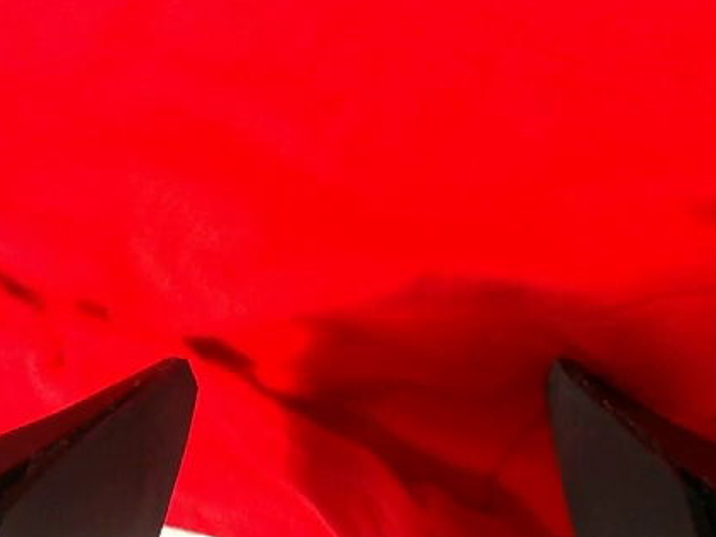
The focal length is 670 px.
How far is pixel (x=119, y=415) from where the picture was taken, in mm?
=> Maybe 111 millimeters.
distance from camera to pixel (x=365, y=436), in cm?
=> Around 17.1 centimeters.
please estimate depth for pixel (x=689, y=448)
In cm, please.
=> About 9.0 centimeters from the camera.
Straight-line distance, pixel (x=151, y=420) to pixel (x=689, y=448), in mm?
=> I'd say 93 millimeters.
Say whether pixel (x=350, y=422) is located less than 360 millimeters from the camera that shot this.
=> Yep
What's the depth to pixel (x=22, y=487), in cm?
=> It's about 8.4 centimeters away.
